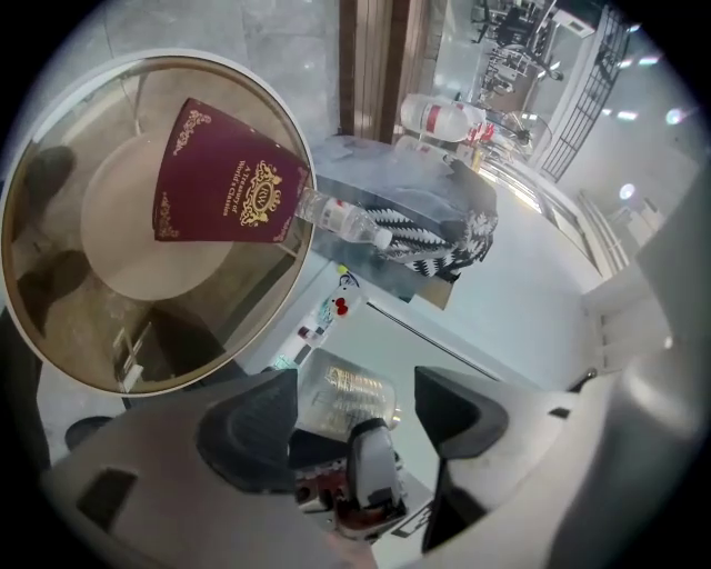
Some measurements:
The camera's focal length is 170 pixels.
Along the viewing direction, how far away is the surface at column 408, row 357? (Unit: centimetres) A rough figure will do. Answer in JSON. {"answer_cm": 100}
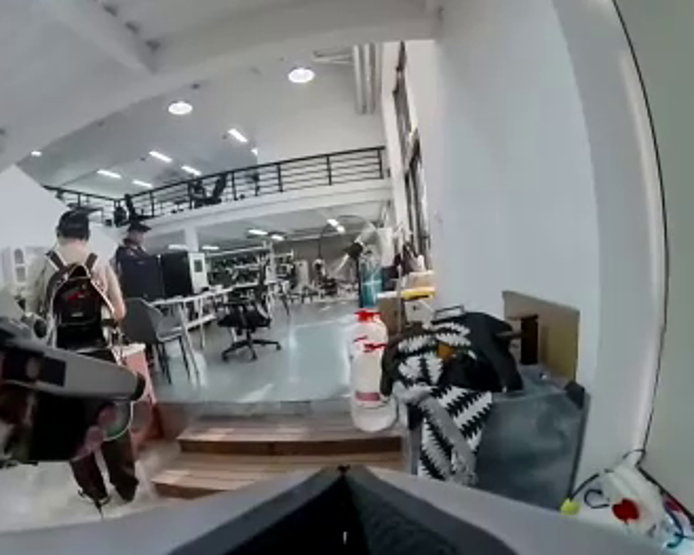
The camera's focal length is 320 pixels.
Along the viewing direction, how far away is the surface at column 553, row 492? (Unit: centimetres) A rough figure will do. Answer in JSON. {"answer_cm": 77}
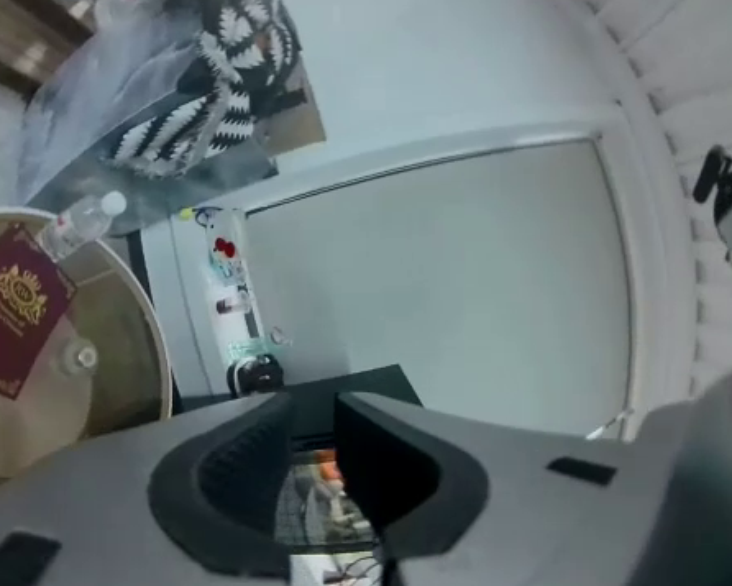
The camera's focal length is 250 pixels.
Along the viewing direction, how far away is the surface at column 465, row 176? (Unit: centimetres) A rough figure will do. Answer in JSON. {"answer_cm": 112}
